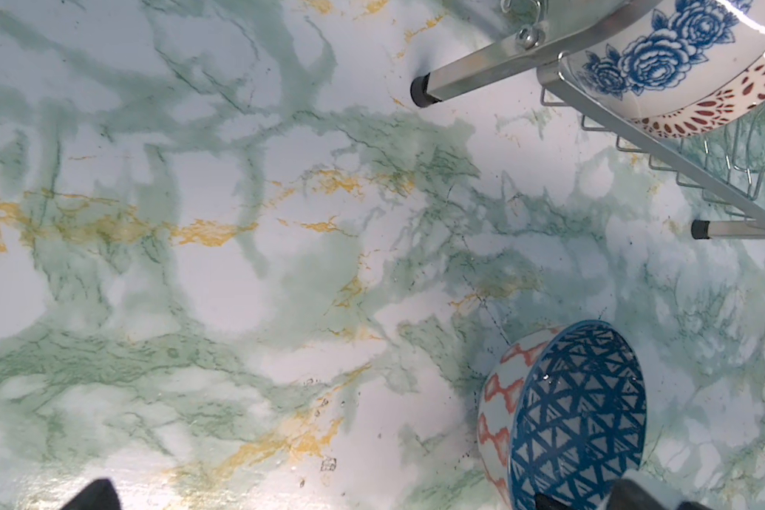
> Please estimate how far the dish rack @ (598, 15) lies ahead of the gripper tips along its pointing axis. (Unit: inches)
About 5.2 in
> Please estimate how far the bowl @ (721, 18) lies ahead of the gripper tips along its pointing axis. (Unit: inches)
About 5.4 in
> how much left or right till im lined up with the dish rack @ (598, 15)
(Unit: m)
Right: 0.090 m
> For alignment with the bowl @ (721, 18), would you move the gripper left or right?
Right
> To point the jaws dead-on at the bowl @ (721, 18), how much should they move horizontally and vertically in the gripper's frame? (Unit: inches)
Right: 5.5 in, then up: 2.7 in
